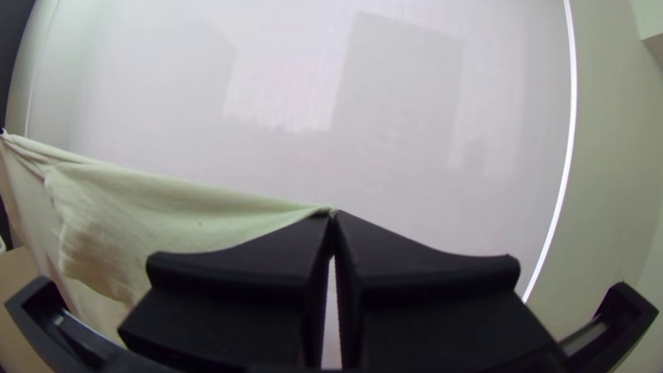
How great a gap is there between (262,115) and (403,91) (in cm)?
22.2

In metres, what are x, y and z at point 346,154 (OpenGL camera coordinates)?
(0.023, 0.047, -0.395)

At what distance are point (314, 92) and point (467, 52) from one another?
27.4cm

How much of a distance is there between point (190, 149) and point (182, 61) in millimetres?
162

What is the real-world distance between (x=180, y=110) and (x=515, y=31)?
649 mm

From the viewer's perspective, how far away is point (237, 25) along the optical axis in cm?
37.4

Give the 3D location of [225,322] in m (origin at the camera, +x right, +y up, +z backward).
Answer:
(-0.017, -0.023, -0.037)

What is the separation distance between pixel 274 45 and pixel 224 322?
427 mm

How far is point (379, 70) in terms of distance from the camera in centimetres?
37.9

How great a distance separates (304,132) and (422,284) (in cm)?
37.0

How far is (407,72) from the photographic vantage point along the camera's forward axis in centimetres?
37.8

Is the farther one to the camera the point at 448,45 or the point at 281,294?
the point at 448,45

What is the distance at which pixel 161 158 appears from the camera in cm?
40.3

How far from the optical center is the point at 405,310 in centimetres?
4.2

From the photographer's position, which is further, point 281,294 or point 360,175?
point 360,175

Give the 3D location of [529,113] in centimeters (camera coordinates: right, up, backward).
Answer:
(36.9, 12.0, -38.1)

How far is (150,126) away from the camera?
0.398m

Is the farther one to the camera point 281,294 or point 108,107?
point 108,107

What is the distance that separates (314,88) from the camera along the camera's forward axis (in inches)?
15.15

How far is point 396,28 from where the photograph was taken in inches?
14.56

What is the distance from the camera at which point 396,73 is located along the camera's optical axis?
1.244 feet
